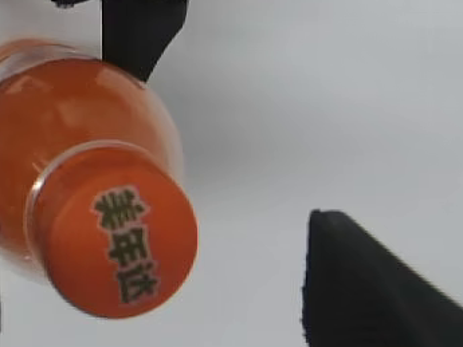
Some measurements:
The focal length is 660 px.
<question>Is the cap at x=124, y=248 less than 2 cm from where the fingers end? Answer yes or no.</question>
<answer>Yes.</answer>
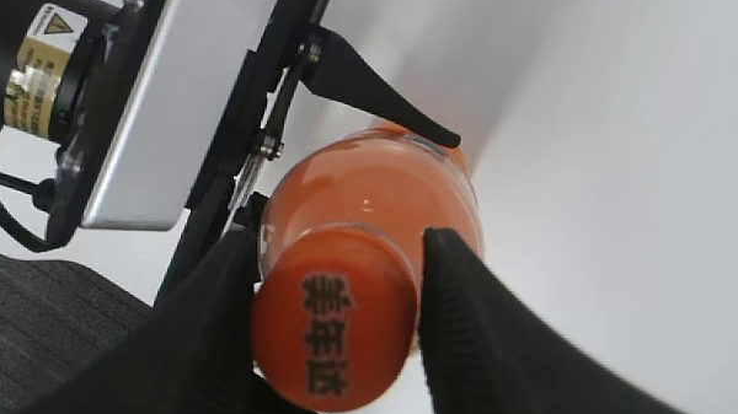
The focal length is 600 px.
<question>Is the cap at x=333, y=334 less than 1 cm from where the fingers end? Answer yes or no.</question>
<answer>No.</answer>
